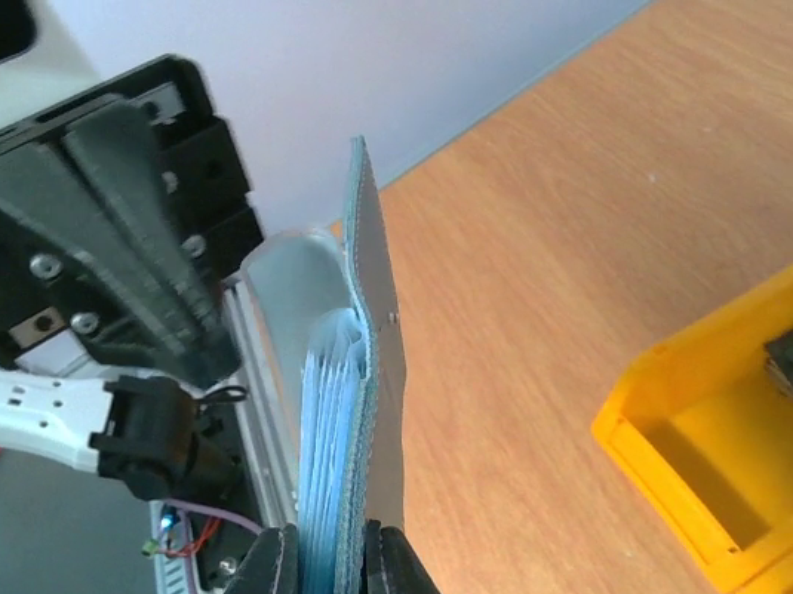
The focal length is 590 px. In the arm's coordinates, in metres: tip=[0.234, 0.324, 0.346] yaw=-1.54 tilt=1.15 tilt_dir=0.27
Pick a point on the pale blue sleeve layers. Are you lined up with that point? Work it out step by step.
Pale blue sleeve layers: pixel (328, 445)
Spot straight below the gripper: (330, 557)
Gap right in the picture ≈ 0.005 m
Gap up in the picture ≈ 0.014 m
Picture right, in the arm's axes = (cos(yaw), sin(yaw)) = (cos(-1.54), sin(-1.54)) = (0.031, -1.000)
Picture up, in the arm's axes = (-sin(yaw), cos(yaw)) = (1.000, 0.031)
Move = gap right × picture right + gap up × picture up = 0.005 × (0.031, -1.000) + 0.014 × (1.000, 0.031) = (0.014, -0.005) m
Target = tip + move = (0.234, 0.324) + (0.014, -0.005) = (0.248, 0.319) m
Length of the move = √(0.014² + (-0.005)²) = 0.015 m
Lined up (within 0.02 m)? 0.015 < 0.02, so yes
